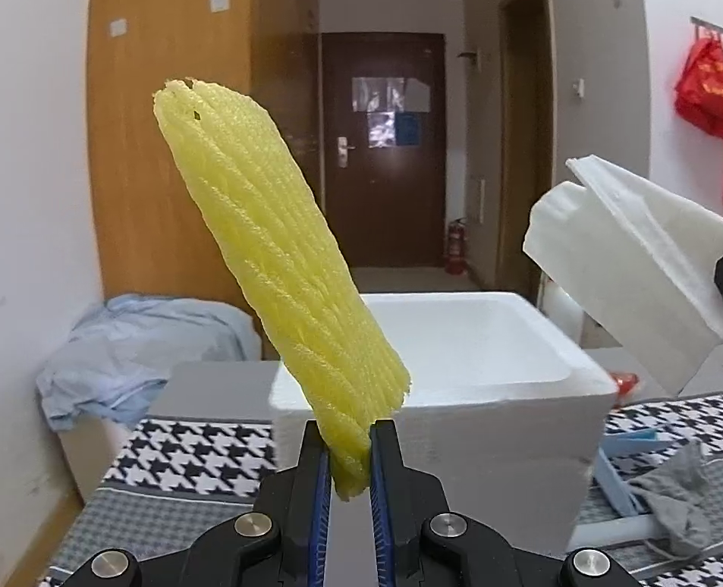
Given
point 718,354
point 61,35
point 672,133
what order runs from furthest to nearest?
point 672,133 > point 61,35 > point 718,354

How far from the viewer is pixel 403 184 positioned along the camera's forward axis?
3863mm

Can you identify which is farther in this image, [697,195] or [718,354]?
[697,195]

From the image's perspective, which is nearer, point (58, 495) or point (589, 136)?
point (58, 495)

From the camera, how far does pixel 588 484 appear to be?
0.229 m

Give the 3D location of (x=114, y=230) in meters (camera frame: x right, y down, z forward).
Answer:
(-0.840, -0.223, 1.426)

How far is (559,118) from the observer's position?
6.331 feet

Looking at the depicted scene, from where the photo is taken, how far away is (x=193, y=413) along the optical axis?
0.488m

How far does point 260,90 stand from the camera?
143.4cm

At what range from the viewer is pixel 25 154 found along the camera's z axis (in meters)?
1.003

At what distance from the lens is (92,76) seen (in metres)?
1.259

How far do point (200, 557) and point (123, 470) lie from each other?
391mm

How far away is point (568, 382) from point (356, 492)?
0.510 ft

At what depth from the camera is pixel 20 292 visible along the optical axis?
1018 millimetres

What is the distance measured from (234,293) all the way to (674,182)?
152.1 cm

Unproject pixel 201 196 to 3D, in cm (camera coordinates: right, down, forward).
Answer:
(-3.5, -2.1, 9.6)

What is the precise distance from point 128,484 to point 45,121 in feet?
3.988

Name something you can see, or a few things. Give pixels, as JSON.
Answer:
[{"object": "white foam box", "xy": [443, 378]}]
